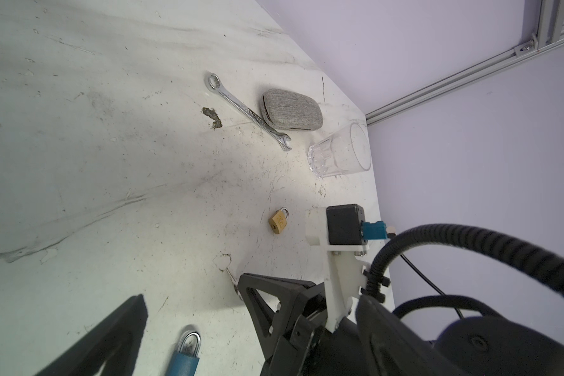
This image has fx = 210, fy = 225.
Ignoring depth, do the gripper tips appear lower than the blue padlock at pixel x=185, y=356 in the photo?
No.

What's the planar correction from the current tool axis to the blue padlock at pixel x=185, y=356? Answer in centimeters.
Left by 5.9 centimeters; down by 12.4 centimeters.

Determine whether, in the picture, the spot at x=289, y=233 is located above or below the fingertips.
Above.

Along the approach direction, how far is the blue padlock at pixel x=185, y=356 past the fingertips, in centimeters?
4.7 centimeters.

